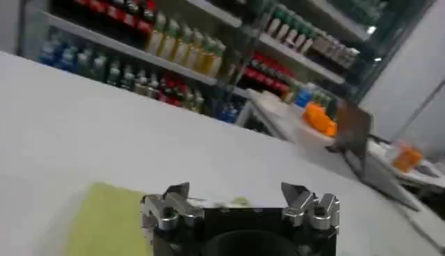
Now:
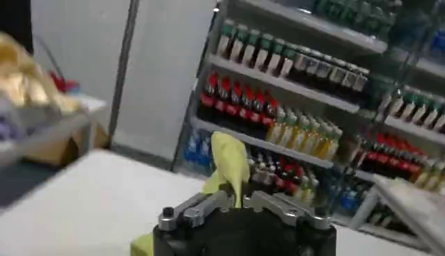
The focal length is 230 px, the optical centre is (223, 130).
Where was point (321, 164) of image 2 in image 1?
[205, 81]
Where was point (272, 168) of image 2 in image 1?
[155, 83]
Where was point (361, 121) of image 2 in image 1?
[241, 36]
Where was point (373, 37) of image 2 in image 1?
out of view
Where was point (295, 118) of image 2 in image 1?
[177, 27]
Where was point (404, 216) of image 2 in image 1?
[264, 120]
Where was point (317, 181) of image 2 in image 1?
[202, 99]
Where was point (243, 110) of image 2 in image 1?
[112, 8]
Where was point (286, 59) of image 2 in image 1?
out of view
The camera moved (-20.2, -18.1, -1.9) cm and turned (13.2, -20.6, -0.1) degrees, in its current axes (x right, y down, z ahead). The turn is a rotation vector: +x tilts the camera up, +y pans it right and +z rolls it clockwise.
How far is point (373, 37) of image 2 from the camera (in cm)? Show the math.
Same point in image 1: out of view, so can't triangulate
Depth by eye ~ 124.3 cm
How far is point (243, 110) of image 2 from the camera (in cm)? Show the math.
Same point in image 1: (112, 8)
Lens distortion: small
Corrected for the turn = (112, 8) rotated by (-13.2, 20.6, 0.1) degrees = (207, 77)
Parallax in x = 207 - 243 = -36 px
Pixels from centre = 207 - 223 = -16 px
Depth = (focal length * move right - pixels from centre * move ahead) / parallax = (230 * (-20.2) - (-16) * (-1.9)) / (-36) = (-4646 - 30.4) / (-36) = -4676.4 / (-36) = 129.9 cm
